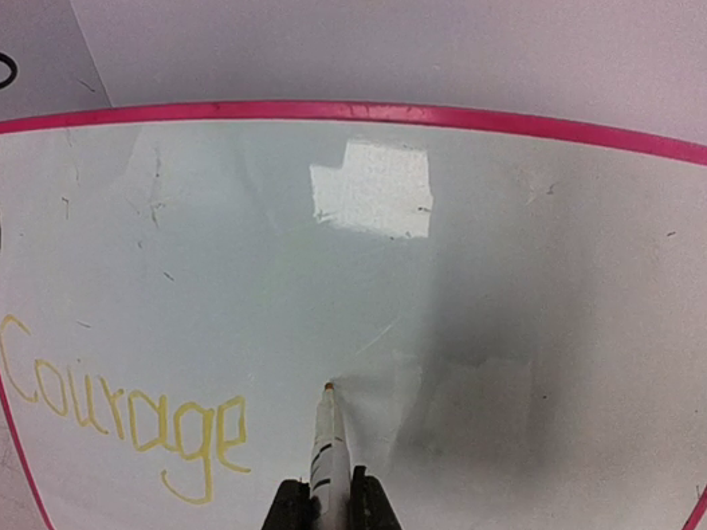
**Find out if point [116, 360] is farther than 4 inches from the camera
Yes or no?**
yes

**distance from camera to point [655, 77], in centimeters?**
about 40.1 centimeters

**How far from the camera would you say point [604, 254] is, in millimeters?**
about 118 millimeters

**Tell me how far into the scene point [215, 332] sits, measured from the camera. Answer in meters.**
about 0.153 meters

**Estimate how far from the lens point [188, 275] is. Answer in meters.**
about 0.150 meters

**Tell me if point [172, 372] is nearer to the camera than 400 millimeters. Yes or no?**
yes

